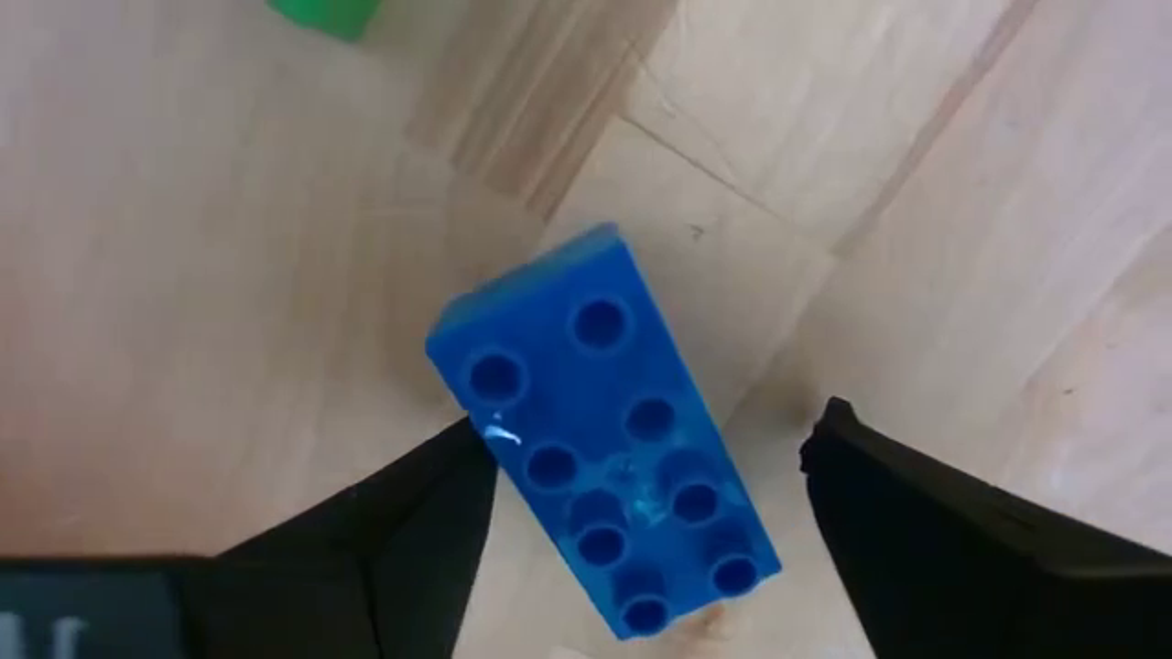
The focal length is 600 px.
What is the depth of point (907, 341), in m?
0.099
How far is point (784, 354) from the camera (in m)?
0.098
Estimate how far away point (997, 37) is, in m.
0.083
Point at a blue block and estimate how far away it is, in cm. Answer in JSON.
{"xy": [552, 348], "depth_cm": 7.2}
